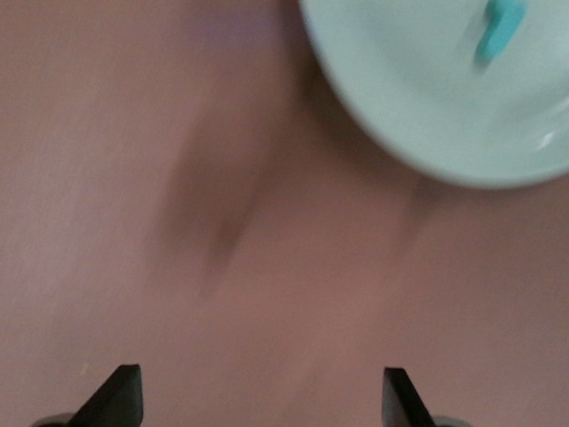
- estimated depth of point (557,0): 19.3 cm
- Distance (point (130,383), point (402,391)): 8.9 cm
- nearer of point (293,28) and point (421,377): point (293,28)
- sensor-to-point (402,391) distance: 12.5 cm
